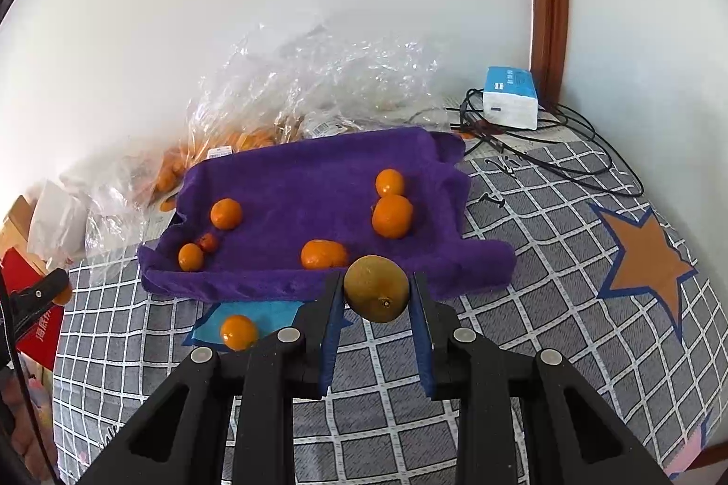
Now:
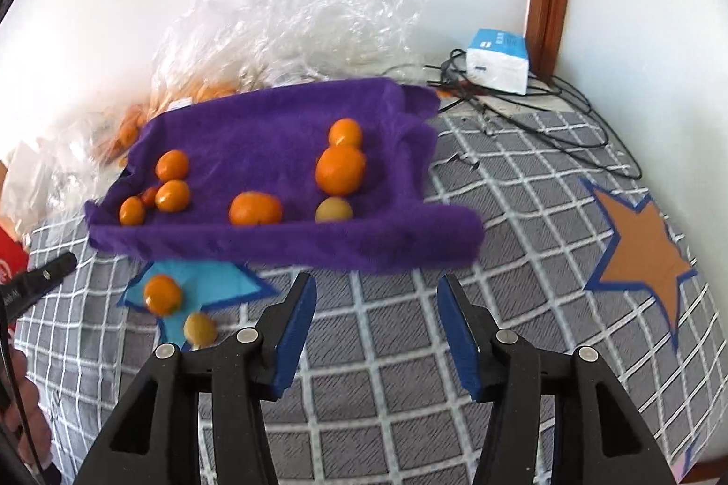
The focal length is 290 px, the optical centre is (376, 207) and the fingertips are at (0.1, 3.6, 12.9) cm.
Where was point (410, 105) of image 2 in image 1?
[441, 152]
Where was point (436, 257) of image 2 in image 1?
[478, 283]
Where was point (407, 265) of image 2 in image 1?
[456, 292]
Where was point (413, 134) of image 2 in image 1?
[450, 181]
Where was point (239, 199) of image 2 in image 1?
[309, 246]
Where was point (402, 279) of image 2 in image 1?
[452, 303]
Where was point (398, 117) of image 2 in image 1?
[436, 167]
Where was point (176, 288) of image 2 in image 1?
[251, 327]
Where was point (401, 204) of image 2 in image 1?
[449, 243]
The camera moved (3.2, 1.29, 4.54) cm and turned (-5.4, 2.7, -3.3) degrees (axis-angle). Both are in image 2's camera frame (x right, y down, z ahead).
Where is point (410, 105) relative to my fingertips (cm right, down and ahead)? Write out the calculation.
Same point in image 1: (441, 152)
Lens distortion: small
With the camera's turn undone = (441, 152) rotated by (5.4, -2.7, 3.3) degrees = (432, 127)
Shift in x = 432 - 410 = 22 px
Pixels from centre = 432 - 376 = 56 px
Depth = (focal length * move right - pixels from centre * move ahead) / shift = (290 * 3.2 - 56 * 4.54) / 22 = (928 - 254.24) / 22 = 673.76 / 22 = 30.6 cm
Right of the camera ~ 3.8 cm
Down from the camera ~ -11.3 cm
From the fingertips = (right, down, depth) - fingertips = (3.8, -11.3, 30.6) - (0.1, 3.6, 12.9) = (3.7, -14.9, 17.7) cm
If I closed now, would that point be between the fingertips? no
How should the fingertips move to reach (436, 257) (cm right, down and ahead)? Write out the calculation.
Same point in image 1: (478, 283)
Lens distortion: too large to triangulate
Estimated depth ~ 19.1 cm
Right of the camera = (x - centre x) * depth / focal length = (436 - 376) * 19.1 / 290 = 4.0 cm
Down from the camera = (y - centre y) * depth / focal length = (257 - 207) * 19.1 / 290 = 3.3 cm
From the fingertips = (right, down, depth) - fingertips = (4.0, 3.3, 19.1) - (0.1, 3.6, 12.9) = (3.9, -0.3, 6.2) cm
If I closed now, would that point be between the fingertips? no
